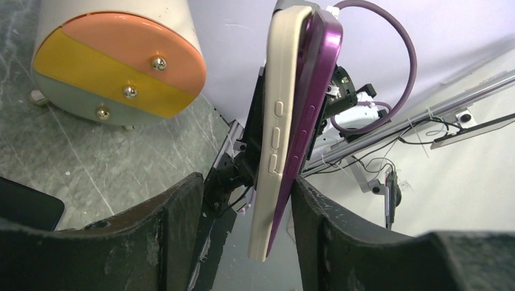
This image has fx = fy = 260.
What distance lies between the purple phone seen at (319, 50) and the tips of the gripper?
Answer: Approximately 8.0 centimetres.
